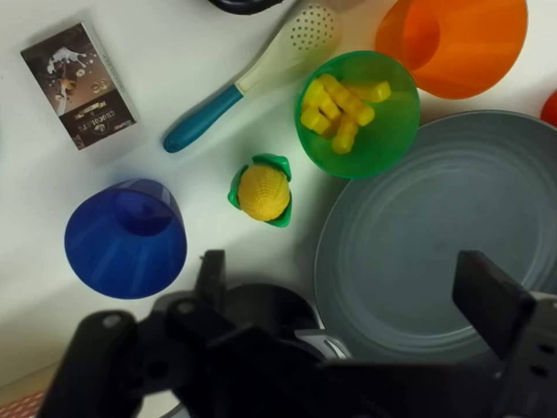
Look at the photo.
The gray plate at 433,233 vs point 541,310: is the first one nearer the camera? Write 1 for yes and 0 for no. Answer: 0
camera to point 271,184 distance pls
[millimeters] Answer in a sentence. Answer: The distance between the lens and point 271,184 is 283 millimeters.
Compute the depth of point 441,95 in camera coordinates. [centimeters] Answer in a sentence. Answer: The range from the camera to point 441,95 is 26.9 centimeters.
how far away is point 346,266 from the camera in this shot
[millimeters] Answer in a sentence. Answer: From the viewpoint of this photo, point 346,266 is 380 millimeters away.
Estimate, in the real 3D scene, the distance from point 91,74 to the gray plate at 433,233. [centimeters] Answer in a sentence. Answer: The 3D distance between point 91,74 and the gray plate at 433,233 comes to 30.7 centimeters.
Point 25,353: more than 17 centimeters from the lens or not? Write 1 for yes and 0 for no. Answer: 1
